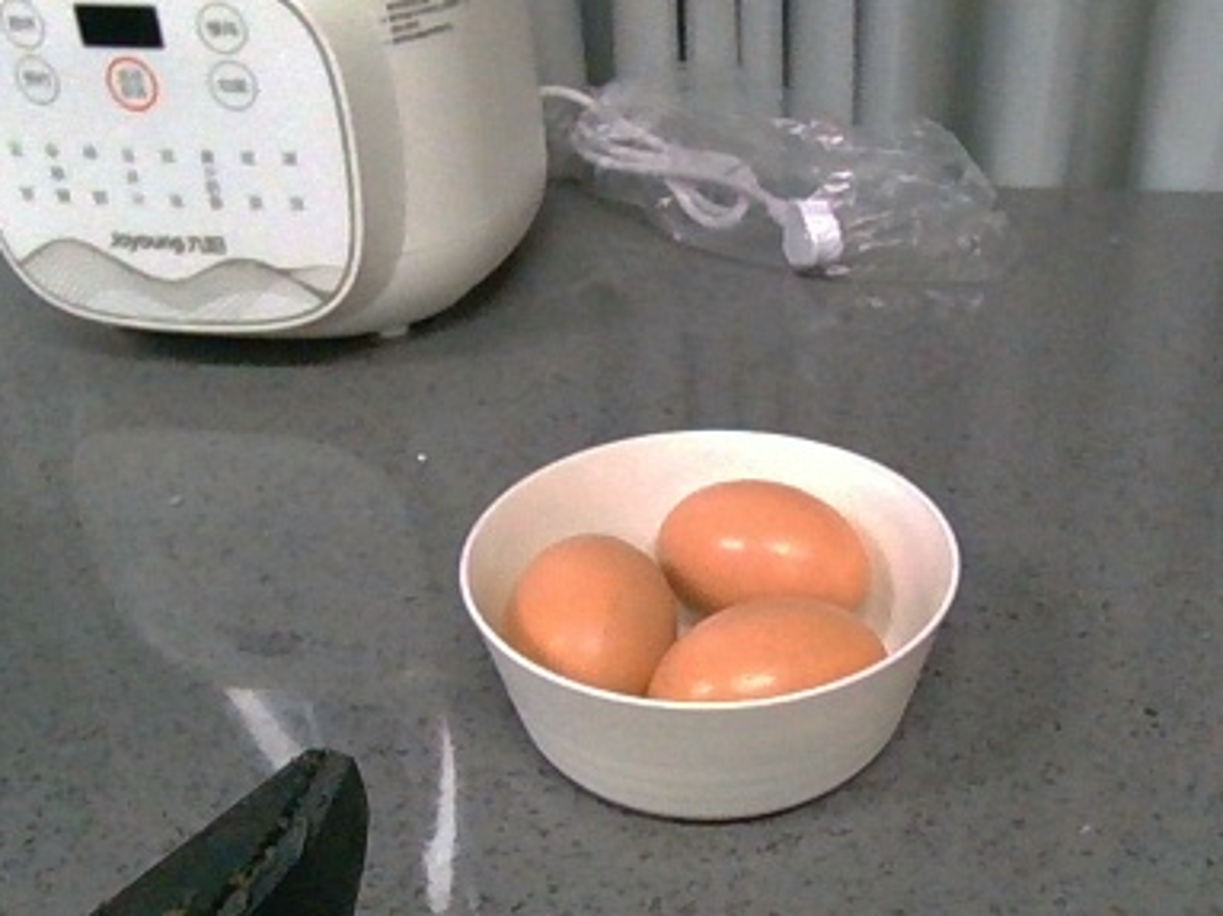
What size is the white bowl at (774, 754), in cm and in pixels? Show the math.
Actual size ≈ 10.7 cm
Edges: (477, 625), (937, 625)
Apparent size = 937 - 477 = 460 px
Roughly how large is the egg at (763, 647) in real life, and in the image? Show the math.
Actual size ≈ 4.9 cm
Edges: (657, 669), (870, 626)
Apparent size = √((870 - 657)² + (669 - 626)²) = 217 px
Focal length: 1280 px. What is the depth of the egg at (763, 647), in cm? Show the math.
Distance from the camera = focal length · actual size / apparent size = 1280 · 4.9 / 217 = 28.9 cm
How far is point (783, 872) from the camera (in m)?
0.28
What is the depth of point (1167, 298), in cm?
57.1
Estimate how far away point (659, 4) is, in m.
0.66
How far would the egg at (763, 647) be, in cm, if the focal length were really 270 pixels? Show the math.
Distance from the camera = focal length · actual size / apparent size = 270 · 4.9 / 217 = 6.1 cm
